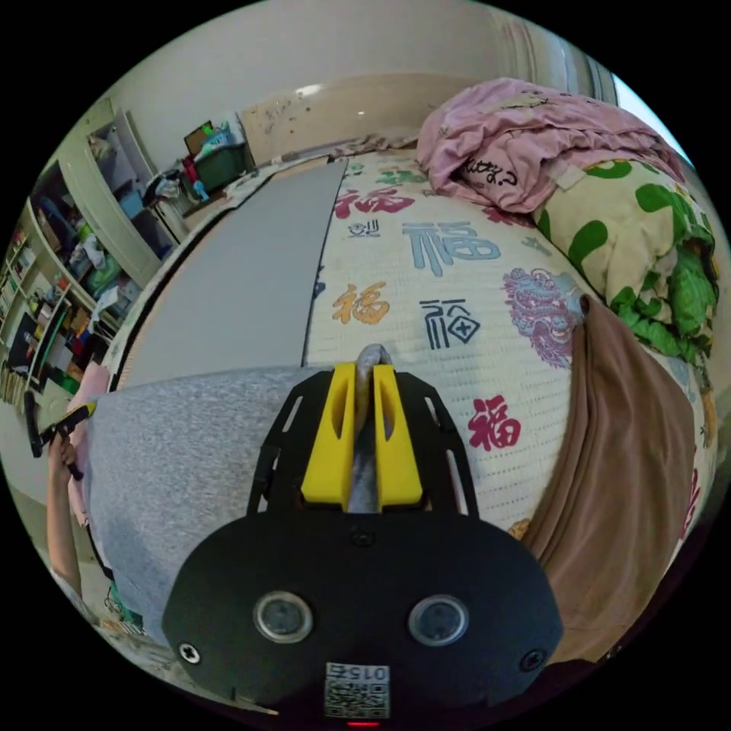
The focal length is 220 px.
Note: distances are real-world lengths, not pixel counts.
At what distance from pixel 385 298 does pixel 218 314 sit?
0.855 ft

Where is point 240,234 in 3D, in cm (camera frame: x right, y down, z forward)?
(-34.9, -37.9, 46.5)

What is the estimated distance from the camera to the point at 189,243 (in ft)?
1.86

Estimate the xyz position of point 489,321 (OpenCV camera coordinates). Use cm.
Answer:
(14.6, -5.9, 22.8)

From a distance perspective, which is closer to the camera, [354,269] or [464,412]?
[464,412]

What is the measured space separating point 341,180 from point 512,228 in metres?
0.58

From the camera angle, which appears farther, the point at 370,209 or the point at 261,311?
the point at 370,209

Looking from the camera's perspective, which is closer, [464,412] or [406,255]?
[464,412]

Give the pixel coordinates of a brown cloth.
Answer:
(617, 472)

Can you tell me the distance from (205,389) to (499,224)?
0.58 metres

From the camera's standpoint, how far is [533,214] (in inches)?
12.28

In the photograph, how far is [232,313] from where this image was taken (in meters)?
0.28

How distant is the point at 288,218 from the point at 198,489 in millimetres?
584

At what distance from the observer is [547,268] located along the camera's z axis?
259mm

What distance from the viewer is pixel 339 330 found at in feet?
0.82

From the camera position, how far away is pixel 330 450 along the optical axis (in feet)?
0.24

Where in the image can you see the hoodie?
[198,449]

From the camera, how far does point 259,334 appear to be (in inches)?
9.92

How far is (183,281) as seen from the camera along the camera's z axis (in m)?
0.39
